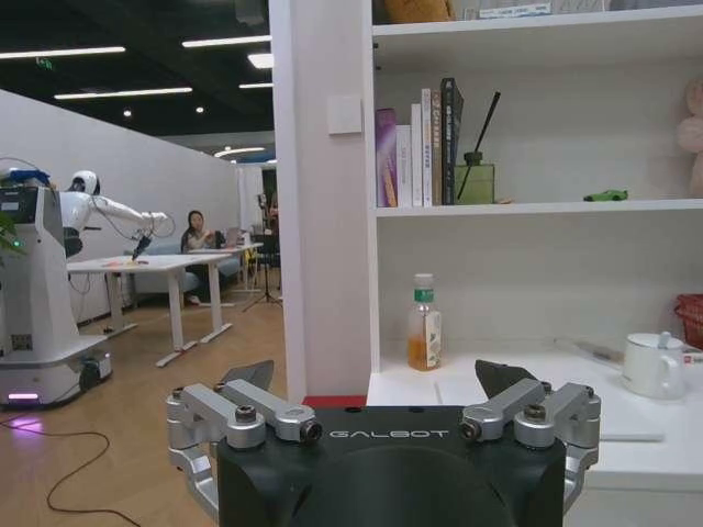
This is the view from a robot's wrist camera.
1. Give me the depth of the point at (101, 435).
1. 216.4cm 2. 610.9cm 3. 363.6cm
1.
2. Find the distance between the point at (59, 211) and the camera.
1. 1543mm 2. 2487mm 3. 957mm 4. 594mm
2.
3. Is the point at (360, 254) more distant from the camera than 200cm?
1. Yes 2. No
2.
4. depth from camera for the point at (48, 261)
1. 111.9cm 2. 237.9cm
2.
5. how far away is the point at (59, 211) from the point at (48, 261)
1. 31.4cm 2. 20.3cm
1.
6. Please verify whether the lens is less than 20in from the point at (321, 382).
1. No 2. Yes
1.
